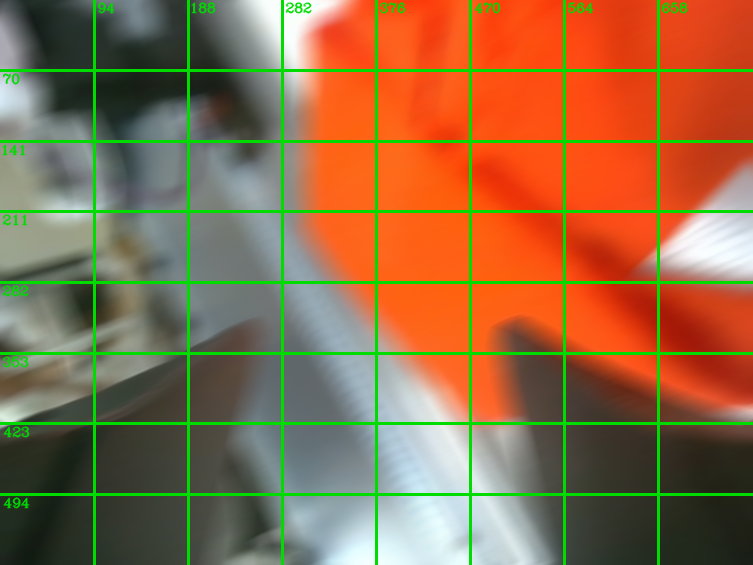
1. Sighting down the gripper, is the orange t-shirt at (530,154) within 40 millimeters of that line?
no
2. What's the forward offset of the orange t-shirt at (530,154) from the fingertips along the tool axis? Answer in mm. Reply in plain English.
Looks like 93 millimeters.
